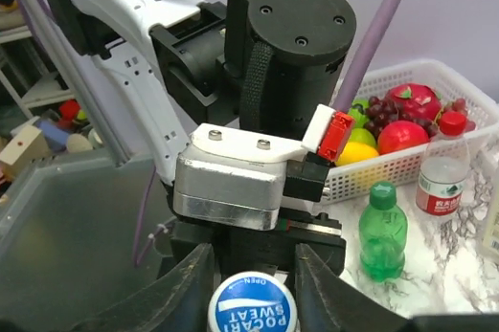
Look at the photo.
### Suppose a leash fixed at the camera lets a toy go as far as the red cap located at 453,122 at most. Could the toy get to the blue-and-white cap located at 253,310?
Yes

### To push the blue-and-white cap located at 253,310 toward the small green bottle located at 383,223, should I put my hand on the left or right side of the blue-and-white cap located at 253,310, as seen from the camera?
Left

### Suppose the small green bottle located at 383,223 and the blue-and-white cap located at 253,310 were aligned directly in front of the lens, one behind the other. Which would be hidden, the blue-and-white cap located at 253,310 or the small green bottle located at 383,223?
The small green bottle

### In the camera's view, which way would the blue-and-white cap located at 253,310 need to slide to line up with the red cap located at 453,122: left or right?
Right

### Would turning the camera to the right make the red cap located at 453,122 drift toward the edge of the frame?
No

